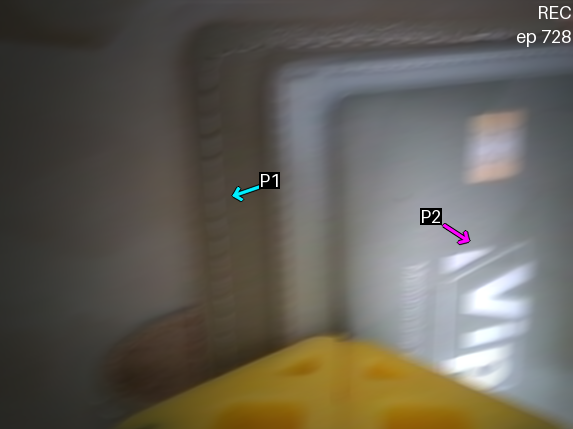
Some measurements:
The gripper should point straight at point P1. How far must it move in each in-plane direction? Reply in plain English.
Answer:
The planar move that aligns the end effector with point P1 is 15 millimetres to the left and 31 millimetres up.
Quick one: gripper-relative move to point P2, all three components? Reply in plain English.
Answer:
Relative to the gripper's fingertips, point P2 is positioned 20 millimetres to the right, 18 millimetres up and 9 millimetres forward.
